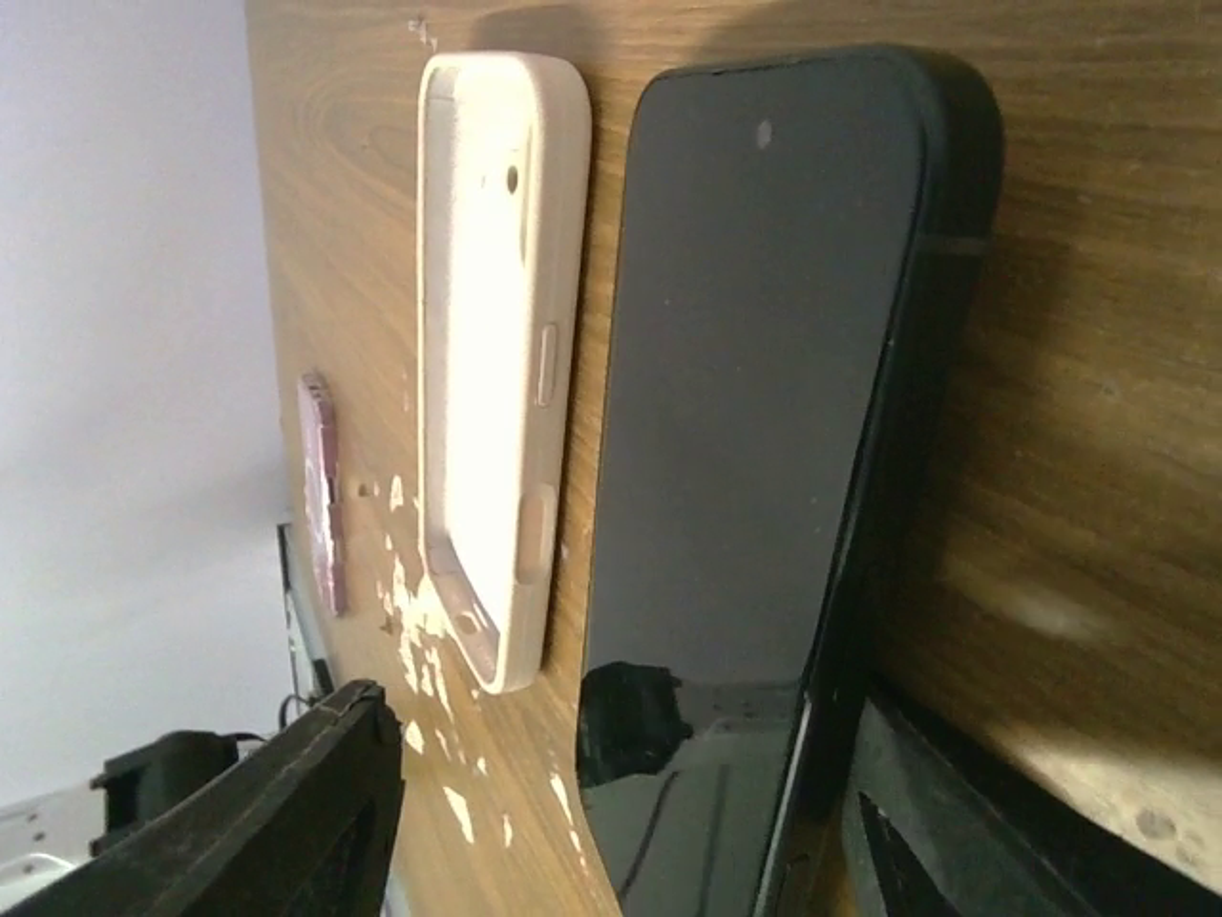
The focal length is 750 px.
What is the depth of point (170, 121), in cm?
60.5
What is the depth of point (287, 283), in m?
0.540
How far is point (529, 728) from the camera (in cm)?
21.4
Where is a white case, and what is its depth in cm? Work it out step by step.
Location: (503, 176)
Edge pixels: (495, 692), (505, 54)
Size in pixels = sqrt((505 - 495)**2 + (692 - 54)**2) = 638 px
Real size ~ 14.5 cm
Distance from the camera = focal length * real size / size in pixels = 750 * 14.5 / 638 = 17.0 cm
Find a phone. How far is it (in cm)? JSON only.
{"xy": [812, 191], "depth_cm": 7.9}
